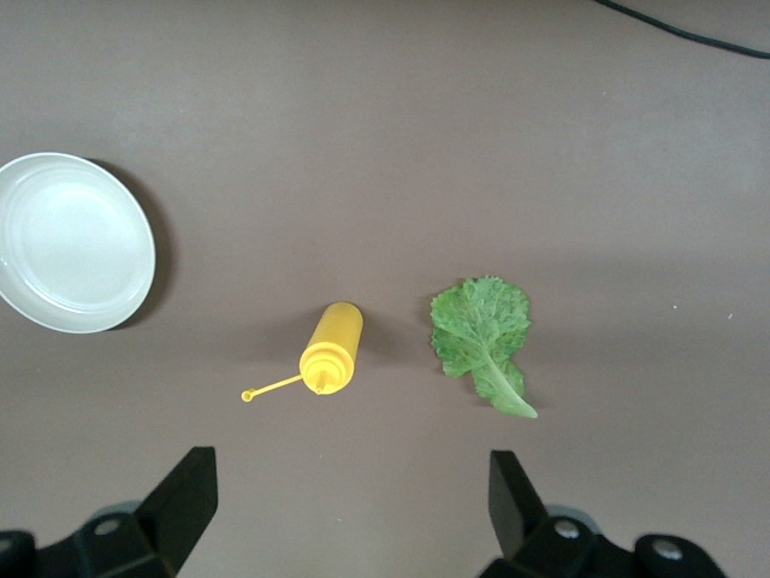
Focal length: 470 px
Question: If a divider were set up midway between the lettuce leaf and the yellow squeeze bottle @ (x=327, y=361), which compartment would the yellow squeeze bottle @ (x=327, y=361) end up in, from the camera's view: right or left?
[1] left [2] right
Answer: 1

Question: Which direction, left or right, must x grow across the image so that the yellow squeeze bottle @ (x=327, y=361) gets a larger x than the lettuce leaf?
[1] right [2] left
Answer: 2

